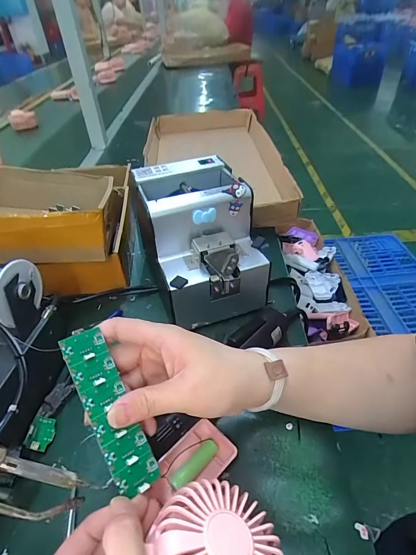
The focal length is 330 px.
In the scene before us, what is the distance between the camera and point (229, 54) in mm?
2013

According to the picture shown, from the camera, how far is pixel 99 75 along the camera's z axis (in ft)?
5.024

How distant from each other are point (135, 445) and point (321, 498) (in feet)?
0.542

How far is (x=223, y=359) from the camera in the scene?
0.250 m

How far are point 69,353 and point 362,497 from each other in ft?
3.236

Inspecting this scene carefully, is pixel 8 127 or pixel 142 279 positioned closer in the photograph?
pixel 142 279

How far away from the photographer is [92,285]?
464 mm

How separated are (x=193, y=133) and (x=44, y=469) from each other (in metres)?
0.971

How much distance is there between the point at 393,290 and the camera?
91.4cm

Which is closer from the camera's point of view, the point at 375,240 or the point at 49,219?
the point at 49,219

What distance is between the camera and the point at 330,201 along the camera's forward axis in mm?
2105

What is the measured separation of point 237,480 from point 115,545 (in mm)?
138

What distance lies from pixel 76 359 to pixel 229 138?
94.0 cm

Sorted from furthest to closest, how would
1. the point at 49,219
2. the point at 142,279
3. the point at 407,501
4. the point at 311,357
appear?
the point at 407,501 > the point at 142,279 > the point at 49,219 > the point at 311,357

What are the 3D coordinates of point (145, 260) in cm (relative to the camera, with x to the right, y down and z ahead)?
(-9.9, -2.7, 52.3)

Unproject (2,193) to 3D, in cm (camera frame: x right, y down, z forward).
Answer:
(-32.4, -13.3, 51.7)

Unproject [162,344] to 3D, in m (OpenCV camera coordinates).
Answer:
(-0.035, 0.051, 0.249)

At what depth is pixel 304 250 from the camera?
0.970m

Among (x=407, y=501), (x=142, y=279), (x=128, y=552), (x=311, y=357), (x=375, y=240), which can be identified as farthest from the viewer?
(x=375, y=240)

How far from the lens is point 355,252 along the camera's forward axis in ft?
3.459

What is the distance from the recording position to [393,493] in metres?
0.881

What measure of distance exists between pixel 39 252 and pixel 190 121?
2.390 ft

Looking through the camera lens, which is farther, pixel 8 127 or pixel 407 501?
pixel 8 127
